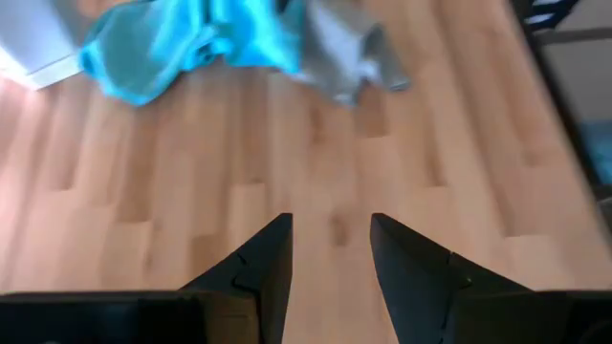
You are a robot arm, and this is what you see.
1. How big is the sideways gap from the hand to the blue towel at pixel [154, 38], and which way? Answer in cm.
Just about 20.2 centimetres to the left.
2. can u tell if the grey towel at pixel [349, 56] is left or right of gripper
Looks like right.
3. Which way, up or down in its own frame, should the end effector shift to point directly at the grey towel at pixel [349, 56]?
The gripper should go up.
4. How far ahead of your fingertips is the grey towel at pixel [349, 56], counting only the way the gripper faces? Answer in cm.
I'd say 28.1 centimetres.
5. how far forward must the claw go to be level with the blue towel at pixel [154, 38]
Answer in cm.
Looks like 31.8 centimetres.
